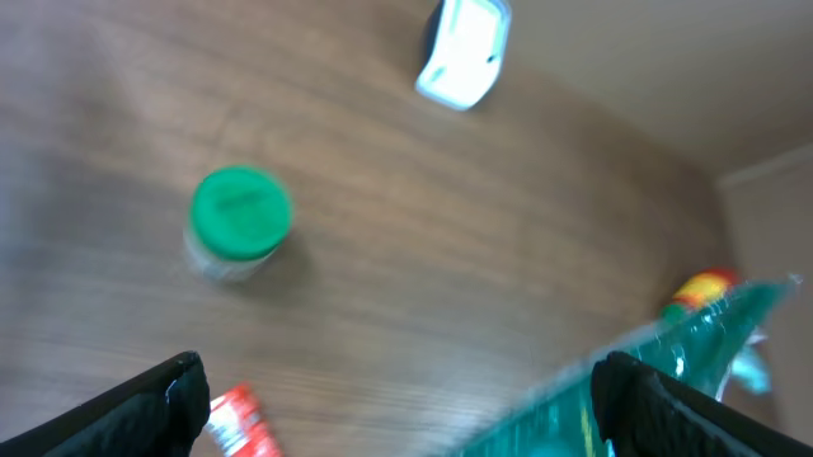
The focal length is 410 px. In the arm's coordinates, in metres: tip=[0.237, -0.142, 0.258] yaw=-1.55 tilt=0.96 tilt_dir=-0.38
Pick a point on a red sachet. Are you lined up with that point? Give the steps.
Red sachet: pixel (235, 425)
Where the gripper would land if lowered straight down: (231, 393)
Offset right in the picture ≈ 0.007 m
Offset up in the picture ≈ -0.022 m
Picture right, in the arm's axes = (cos(yaw), sin(yaw)) = (cos(-1.55), sin(-1.55)) = (0.021, -1.000)
Picture up, in the arm's axes = (-sin(yaw), cos(yaw)) = (1.000, 0.021)
Move = offset right × picture right + offset up × picture up = 0.007 × (0.021, -1.000) + (-0.022) × (1.000, 0.021) = (-0.022, -0.007) m
Target = tip + move = (0.237, -0.142) + (-0.022, -0.007) = (0.215, -0.149) m
Distance to move = √((-0.022)² + (-0.007)²) = 0.023 m
Lined up (within 0.02 m)? 0.023 ≥ 0.02, so no
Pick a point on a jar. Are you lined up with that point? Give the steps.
Jar: pixel (241, 213)
Where the gripper would land if lowered straight down: (231, 393)
Offset right in the picture ≈ -0.024 m (measured parallel to the ground, though from here the point appears right of the landing spot)
Offset up in the picture ≈ 0.113 m
Picture right, in the arm's axes = (cos(yaw), sin(yaw)) = (cos(-1.55), sin(-1.55)) = (0.021, -1.000)
Picture up, in the arm's axes = (-sin(yaw), cos(yaw)) = (1.000, 0.021)
Move = offset right × picture right + offset up × picture up = -0.024 × (0.021, -1.000) + 0.113 × (1.000, 0.021) = (0.112, 0.026) m
Target = tip + move = (0.237, -0.142) + (0.112, 0.026) = (0.349, -0.116) m
Distance to move = √(0.112² + 0.026²) = 0.115 m
Lined up (within 0.02 m)? 0.115 ≥ 0.02, so no
